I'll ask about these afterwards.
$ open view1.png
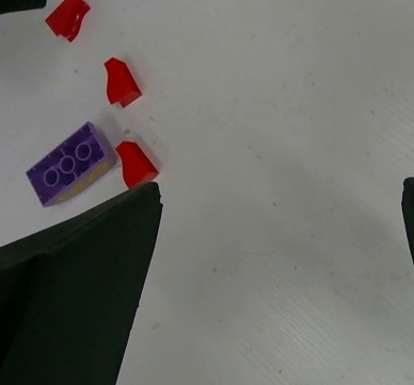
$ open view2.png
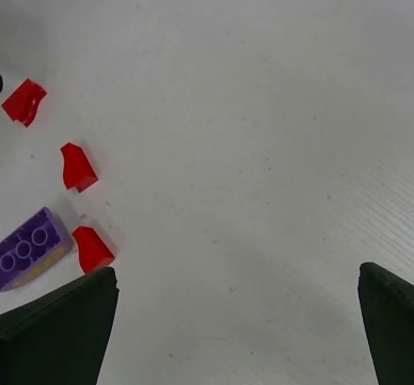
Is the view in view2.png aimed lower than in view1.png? no
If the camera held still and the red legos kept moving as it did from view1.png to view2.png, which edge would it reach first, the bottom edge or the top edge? the bottom edge
